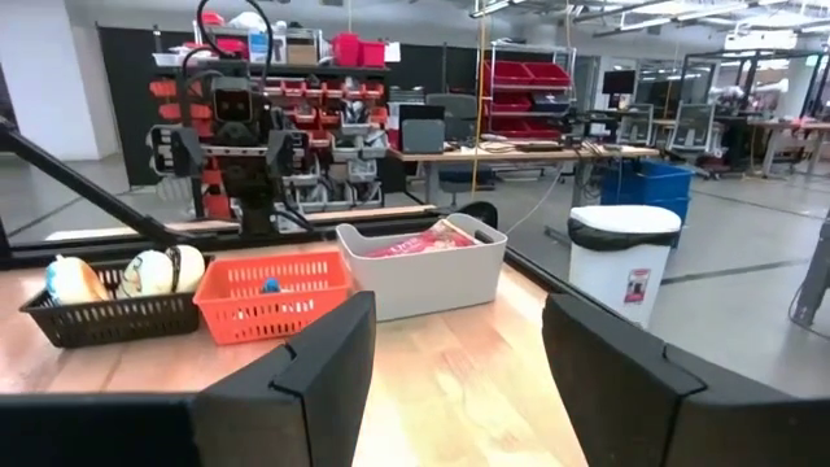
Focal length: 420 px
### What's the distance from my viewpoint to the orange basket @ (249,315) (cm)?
41.3 cm

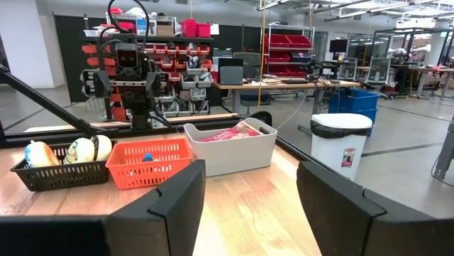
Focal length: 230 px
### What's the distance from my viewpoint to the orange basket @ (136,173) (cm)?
41.3 cm

